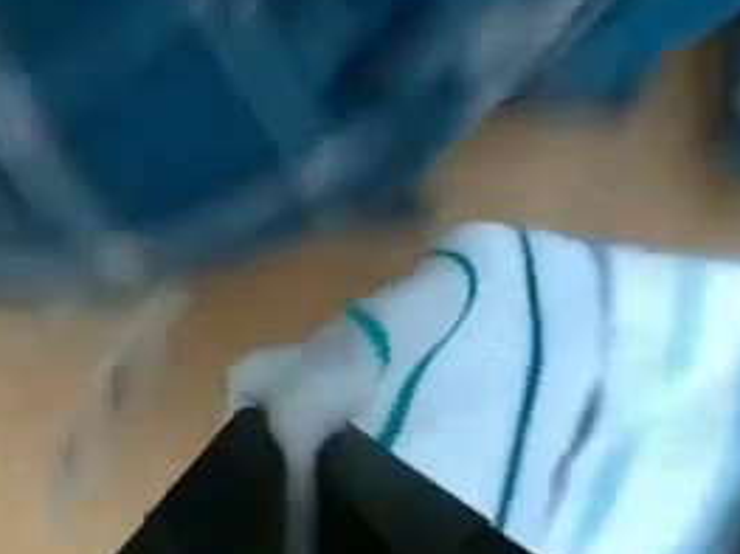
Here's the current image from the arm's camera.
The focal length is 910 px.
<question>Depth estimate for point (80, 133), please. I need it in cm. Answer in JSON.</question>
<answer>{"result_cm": 11.7}</answer>
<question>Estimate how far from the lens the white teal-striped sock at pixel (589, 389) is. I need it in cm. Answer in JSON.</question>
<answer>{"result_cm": 14.8}</answer>
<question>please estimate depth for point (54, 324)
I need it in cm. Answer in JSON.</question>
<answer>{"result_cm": 16.9}</answer>
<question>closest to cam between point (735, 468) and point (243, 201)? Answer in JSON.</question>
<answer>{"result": "point (243, 201)"}</answer>
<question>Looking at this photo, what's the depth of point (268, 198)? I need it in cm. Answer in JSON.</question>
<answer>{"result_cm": 12.8}</answer>
